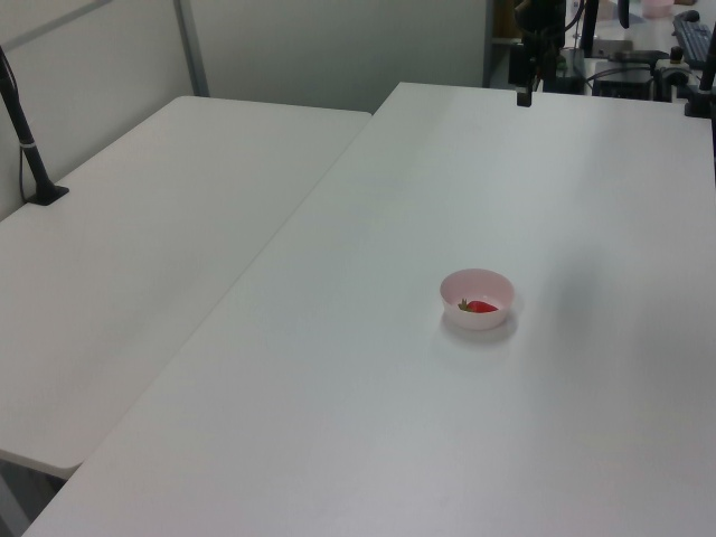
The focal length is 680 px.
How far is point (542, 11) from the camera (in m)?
0.949
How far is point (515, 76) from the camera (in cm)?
99.9
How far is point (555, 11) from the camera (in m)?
0.952
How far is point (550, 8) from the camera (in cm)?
94.7
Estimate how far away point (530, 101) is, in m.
1.027
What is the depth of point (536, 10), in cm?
95.0
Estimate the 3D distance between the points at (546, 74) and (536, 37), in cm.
12.2
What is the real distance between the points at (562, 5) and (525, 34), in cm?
6.1
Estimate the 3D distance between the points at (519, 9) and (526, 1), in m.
0.016
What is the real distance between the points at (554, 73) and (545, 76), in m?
0.016
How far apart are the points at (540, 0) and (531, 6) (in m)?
0.014
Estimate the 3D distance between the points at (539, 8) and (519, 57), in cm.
6.9
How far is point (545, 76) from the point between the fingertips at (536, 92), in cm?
4.5
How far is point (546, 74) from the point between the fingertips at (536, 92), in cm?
4.5
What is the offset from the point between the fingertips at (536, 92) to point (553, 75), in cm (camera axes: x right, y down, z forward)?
3.1, -3.1, 1.5
